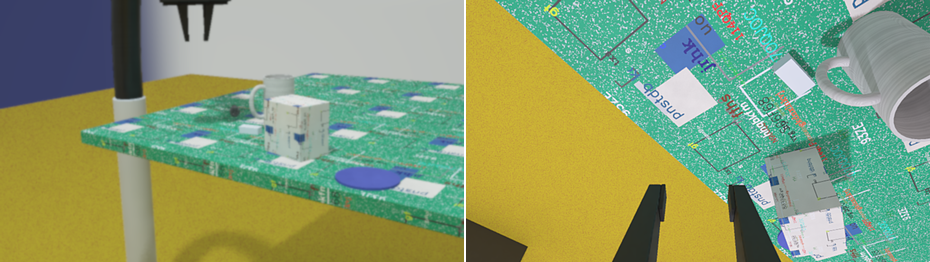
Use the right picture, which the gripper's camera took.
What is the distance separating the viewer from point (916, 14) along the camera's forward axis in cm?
27.5

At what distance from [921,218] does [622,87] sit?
530 mm

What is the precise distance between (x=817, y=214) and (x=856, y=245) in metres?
0.311

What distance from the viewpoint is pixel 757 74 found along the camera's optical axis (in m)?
0.318

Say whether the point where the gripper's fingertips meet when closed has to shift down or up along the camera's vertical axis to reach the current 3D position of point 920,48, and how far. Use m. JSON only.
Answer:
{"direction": "up", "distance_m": 0.091}

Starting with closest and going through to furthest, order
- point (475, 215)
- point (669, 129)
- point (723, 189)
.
point (669, 129) → point (723, 189) → point (475, 215)

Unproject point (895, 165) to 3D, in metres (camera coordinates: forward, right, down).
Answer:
(0.407, 0.279, 0.048)

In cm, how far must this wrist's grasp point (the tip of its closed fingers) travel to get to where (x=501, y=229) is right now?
232.2

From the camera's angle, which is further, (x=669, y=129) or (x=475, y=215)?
(x=475, y=215)

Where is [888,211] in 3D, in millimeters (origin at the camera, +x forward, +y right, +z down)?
(478, 316, 134)

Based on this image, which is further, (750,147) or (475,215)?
(475,215)

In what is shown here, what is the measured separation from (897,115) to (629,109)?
0.277 meters

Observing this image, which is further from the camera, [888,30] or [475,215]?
[475,215]

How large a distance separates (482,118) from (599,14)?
4.558 ft

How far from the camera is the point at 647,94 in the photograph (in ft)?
1.107

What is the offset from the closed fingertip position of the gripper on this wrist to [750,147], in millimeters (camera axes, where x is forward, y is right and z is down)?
(245, 71, -7)

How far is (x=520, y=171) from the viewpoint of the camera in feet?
5.150

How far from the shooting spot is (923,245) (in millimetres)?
544

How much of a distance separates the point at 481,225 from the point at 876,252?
227.1cm

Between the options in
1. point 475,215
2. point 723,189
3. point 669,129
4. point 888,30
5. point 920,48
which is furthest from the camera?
point 475,215

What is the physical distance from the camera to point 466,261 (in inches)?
69.34

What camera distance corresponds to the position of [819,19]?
0.279 meters

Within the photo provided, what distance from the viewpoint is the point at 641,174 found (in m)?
1.570

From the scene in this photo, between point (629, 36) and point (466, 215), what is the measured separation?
7.210ft

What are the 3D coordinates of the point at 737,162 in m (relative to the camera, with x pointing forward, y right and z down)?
(0.409, 0.056, 0.045)

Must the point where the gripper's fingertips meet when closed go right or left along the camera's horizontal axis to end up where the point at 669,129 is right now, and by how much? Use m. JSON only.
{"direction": "left", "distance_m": 0.036}

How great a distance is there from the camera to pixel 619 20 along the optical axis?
283mm
